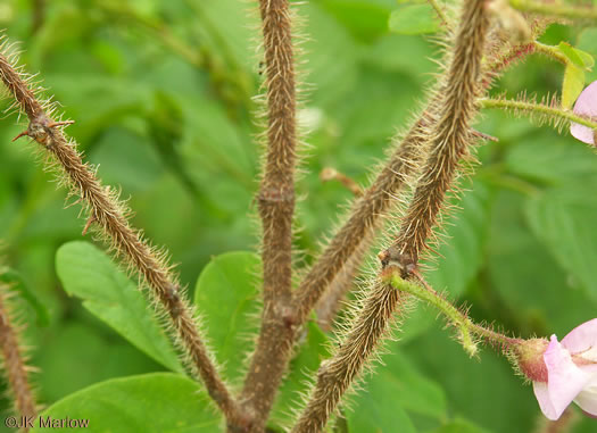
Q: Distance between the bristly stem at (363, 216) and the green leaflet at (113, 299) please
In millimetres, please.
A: Roughly 65 millimetres.
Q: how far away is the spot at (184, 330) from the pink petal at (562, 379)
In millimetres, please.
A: Roughly 76 millimetres.
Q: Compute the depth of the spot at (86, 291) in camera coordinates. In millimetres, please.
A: Roughly 237 millimetres.
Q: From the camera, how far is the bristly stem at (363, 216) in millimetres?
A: Roughly 219 millimetres.
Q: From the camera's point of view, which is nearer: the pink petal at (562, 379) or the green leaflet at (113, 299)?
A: The pink petal.
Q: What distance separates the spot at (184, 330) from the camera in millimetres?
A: Roughly 206 millimetres.
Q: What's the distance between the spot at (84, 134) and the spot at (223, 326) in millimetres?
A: Roughly 126 millimetres.
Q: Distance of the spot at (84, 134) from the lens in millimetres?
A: Roughly 339 millimetres.
